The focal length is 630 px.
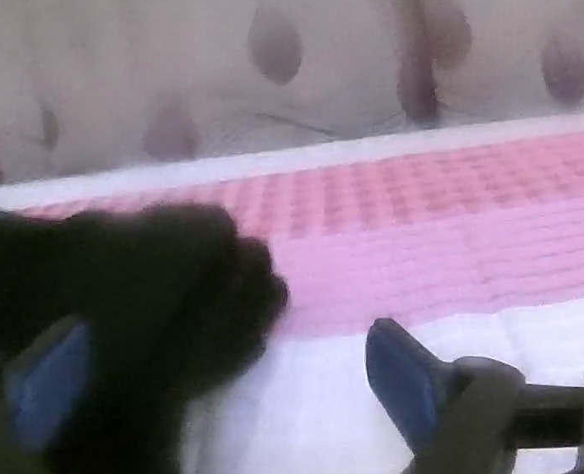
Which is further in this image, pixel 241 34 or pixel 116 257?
pixel 241 34

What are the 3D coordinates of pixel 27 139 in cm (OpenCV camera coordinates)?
(-30.5, -11.0, 67.6)

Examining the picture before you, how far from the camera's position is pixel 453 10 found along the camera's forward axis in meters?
0.58

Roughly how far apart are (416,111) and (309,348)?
0.41m

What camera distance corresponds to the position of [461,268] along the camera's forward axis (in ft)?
1.19

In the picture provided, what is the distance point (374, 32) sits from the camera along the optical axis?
0.62m

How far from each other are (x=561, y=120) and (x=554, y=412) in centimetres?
59.8

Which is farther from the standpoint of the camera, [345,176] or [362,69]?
[362,69]

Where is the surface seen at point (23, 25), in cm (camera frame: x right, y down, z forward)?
(-29.4, -23.0, 61.9)

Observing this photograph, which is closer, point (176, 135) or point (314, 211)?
point (314, 211)

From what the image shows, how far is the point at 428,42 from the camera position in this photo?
1.986ft

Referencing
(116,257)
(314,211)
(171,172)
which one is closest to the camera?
(116,257)

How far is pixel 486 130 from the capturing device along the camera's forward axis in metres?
0.61

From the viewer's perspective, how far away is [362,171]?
54.7 cm

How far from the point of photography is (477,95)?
2.047ft

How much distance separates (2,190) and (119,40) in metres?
0.22

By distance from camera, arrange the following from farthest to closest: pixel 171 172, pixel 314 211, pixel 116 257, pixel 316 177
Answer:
pixel 171 172 > pixel 316 177 > pixel 314 211 > pixel 116 257

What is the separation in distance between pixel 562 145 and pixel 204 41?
1.225ft

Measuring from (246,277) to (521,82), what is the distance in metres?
0.49

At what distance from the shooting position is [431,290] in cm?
34.2

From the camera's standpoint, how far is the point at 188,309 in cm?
22.2

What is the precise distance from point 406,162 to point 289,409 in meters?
0.34

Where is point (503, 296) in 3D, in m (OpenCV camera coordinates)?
(0.113, 0.033, 0.323)
